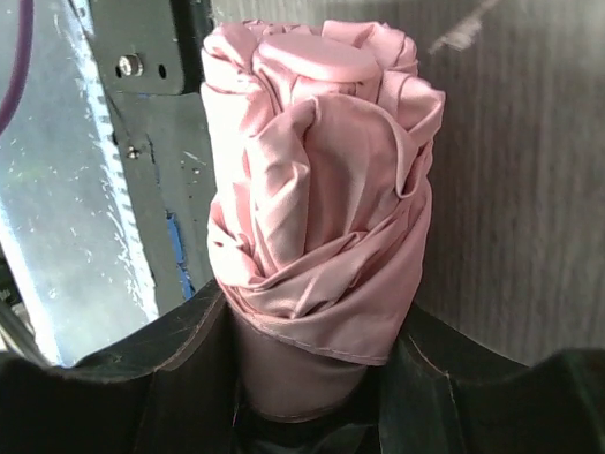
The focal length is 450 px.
In camera coordinates, the point at (270,326) has a depth of 91 millimeters.
The point at (141,53) has a depth from the camera of 199 millimeters.
The umbrella at (315,166) sits 81 millimeters from the camera.
Comparing the point at (235,369) and the point at (264,35), the smaller distance from the camera belongs to the point at (264,35).
Of the point at (206,380) and the point at (201,152), the one in front from the camera's view is the point at (206,380).
The distance between the camera and the point at (58,358) comes out to 597 millimeters.
